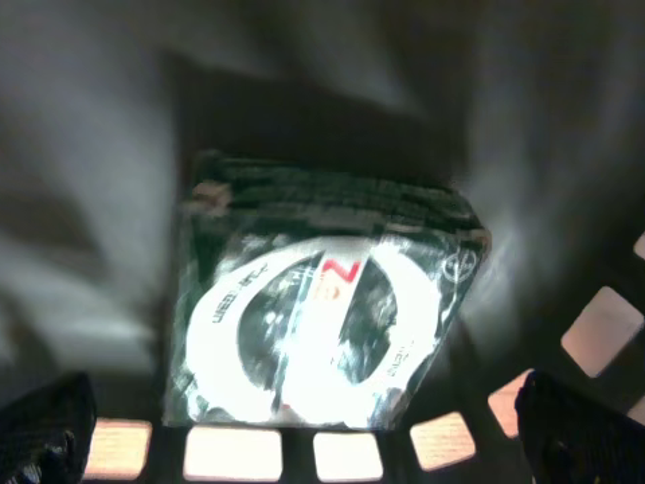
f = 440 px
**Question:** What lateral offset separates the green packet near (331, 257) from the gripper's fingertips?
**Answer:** 0.7 cm right.

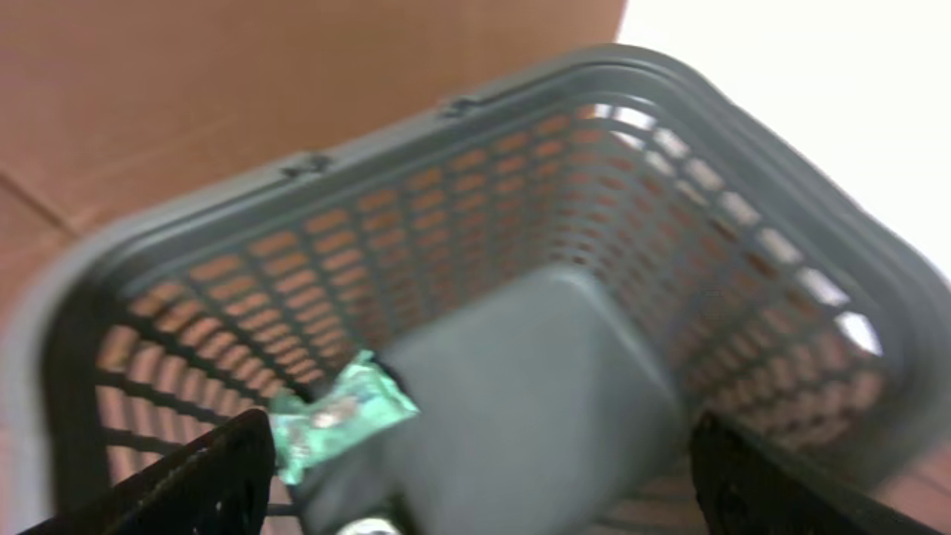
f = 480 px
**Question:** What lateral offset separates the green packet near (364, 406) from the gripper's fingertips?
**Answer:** 10.1 cm left.

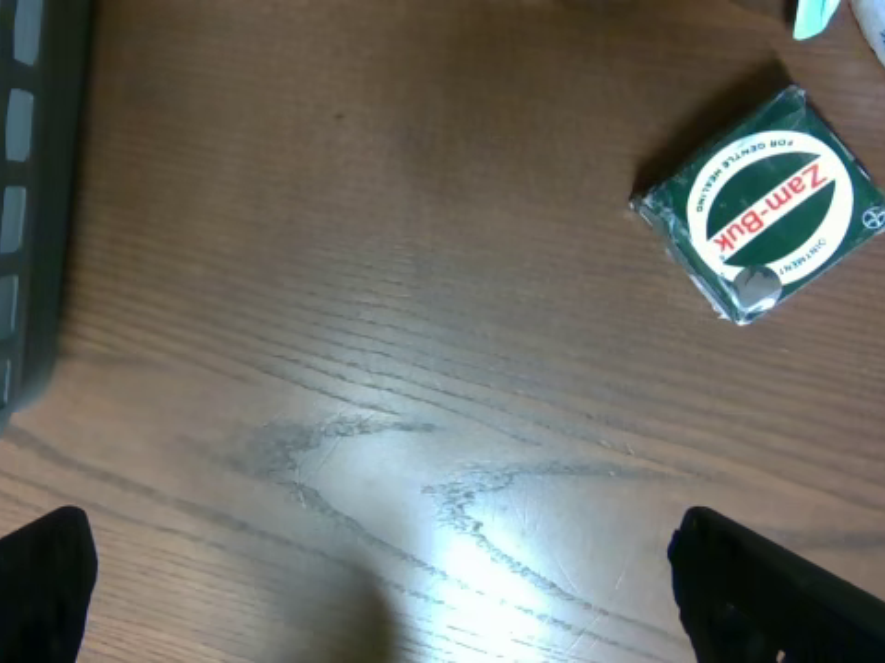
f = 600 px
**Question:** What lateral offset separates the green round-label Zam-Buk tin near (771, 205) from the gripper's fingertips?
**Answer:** 14.3 cm right.

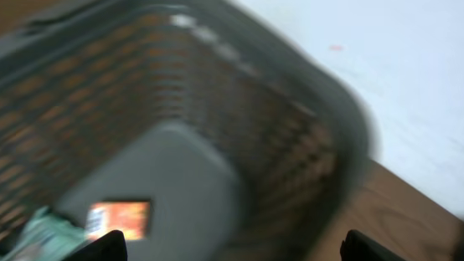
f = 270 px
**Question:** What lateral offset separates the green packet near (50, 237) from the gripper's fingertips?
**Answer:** 23.7 cm left.

